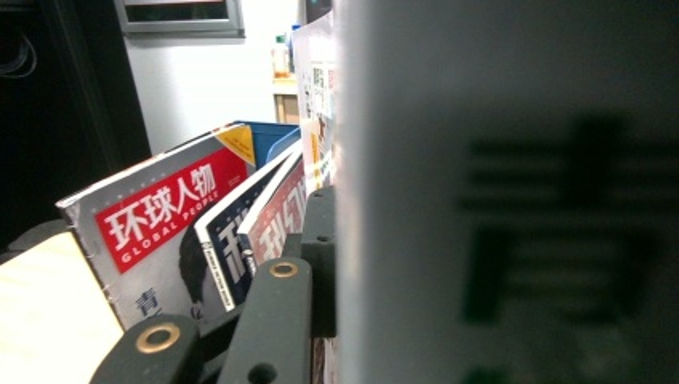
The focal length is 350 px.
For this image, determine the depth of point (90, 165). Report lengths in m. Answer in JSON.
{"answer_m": 1.561}
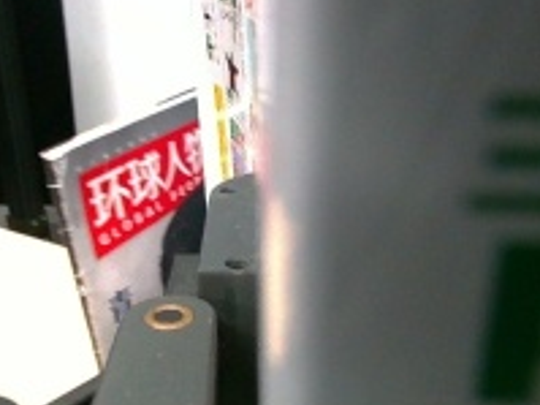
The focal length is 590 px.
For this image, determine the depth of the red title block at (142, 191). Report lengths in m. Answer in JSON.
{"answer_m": 0.344}
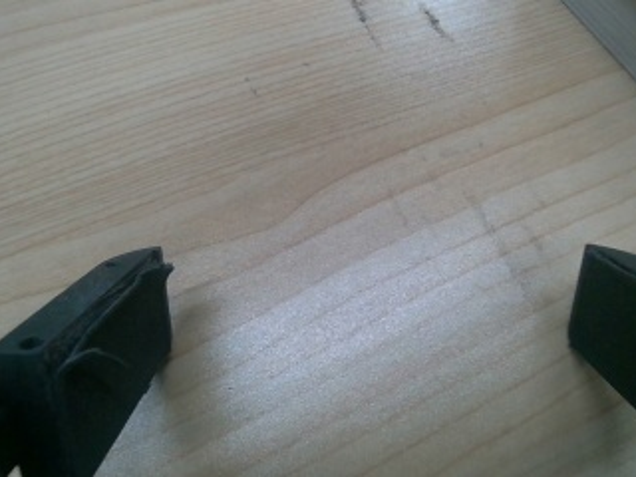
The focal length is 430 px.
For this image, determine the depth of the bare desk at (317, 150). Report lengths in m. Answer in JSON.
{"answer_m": 0.123}
